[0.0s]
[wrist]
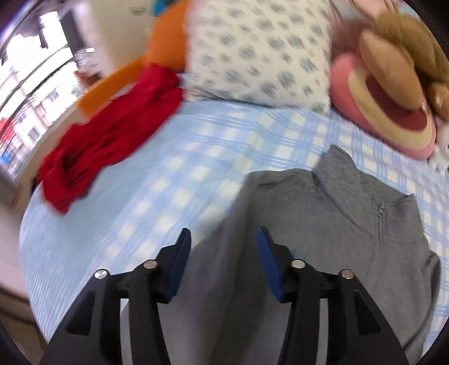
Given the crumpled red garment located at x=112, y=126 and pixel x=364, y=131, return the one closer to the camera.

pixel x=364, y=131

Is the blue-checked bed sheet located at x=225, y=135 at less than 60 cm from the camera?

yes

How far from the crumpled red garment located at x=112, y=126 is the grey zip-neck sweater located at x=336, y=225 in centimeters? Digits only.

52.5

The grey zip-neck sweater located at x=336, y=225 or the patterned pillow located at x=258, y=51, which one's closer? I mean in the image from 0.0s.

grey zip-neck sweater

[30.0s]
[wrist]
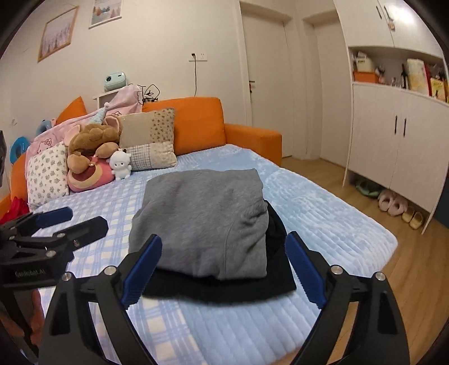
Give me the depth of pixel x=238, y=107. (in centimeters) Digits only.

154.3

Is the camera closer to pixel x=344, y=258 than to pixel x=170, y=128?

yes

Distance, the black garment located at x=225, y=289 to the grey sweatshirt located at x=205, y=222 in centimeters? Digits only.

11.0

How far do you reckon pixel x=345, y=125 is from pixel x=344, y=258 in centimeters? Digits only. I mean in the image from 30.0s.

204.0

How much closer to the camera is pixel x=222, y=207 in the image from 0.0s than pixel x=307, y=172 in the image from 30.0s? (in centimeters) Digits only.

158.1

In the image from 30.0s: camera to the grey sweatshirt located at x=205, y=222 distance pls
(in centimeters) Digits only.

24.1

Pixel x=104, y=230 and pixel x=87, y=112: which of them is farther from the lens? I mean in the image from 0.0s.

pixel x=87, y=112

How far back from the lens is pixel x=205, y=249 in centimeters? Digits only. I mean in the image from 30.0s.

22.5

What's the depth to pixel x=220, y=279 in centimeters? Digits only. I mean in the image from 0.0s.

16.3

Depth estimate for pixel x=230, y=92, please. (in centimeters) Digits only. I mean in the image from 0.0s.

37.5

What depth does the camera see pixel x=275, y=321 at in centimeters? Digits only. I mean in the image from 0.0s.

12.6

